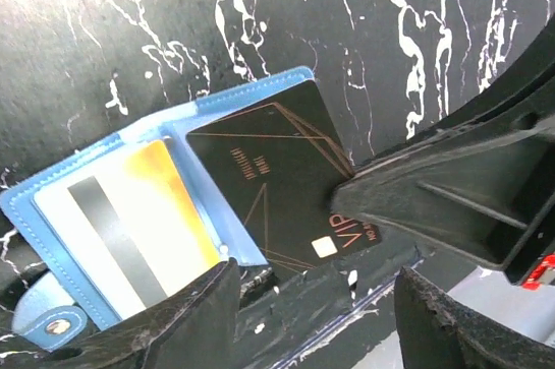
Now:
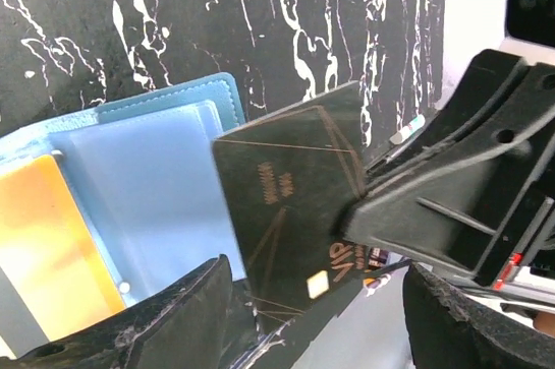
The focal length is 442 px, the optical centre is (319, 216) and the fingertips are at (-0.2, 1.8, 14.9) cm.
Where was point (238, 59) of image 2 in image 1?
[336, 43]
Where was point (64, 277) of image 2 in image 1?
[174, 239]
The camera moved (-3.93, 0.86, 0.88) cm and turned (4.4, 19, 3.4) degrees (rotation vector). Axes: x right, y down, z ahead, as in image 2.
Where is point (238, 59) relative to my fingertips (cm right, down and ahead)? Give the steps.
Match in image 1: (336, 43)
Lens distortion: small
Corrected for the turn = (336, 43) rotated by (-4.4, -19, -3.4) degrees = (177, 78)
Parallax in x = 177 - 238 = -61 px
Pixels from centre = 177 - 319 = -142 px
Depth = (focal length * move right - pixels from centre * move ahead) / parallax = (442 * (-3.93) - (-142) * 0.88) / (-61) = (-1737.06 - (-124.96)) / (-61) = -1612.1 / (-61) = 26.4 cm
Right of the camera = (x - centre x) * depth / focal length = (238 - 319) * 26.4 / 442 = -4.8 cm
Down from the camera = (y - centre y) * depth / focal length = (59 - 216) * 26.4 / 442 = -9.4 cm
From the fingertips = (right, down, depth) - fingertips = (-4.8, -9.4, 26.4) - (-0.2, 1.8, 14.9) = (-4.6, -11.2, 11.5) cm
Between the fingers? no
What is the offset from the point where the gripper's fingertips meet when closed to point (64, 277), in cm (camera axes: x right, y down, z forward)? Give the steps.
Match in image 1: (174, 239)
Lens distortion: small
Corrected for the turn = (174, 239) rotated by (-4.4, -19, -3.4) degrees = (-15, 297)
Parallax in x = -15 - 64 = -79 px
Pixels from centre = -15 - 319 = -334 px
Depth = (focal length * move right - pixels from centre * move ahead) / parallax = (442 * (-3.93) - (-334) * 0.88) / (-79) = (-1737.06 - (-293.92)) / (-79) = -1443.14 / (-79) = 18.3 cm
Right of the camera = (x - centre x) * depth / focal length = (64 - 319) * 18.3 / 442 = -10.6 cm
Down from the camera = (y - centre y) * depth / focal length = (277 - 216) * 18.3 / 442 = 2.5 cm
From the fingertips = (right, down, depth) - fingertips = (-10.6, 2.5, 18.3) - (-0.2, 1.8, 14.9) = (-10.4, 0.7, 3.4) cm
Between the fingers? no
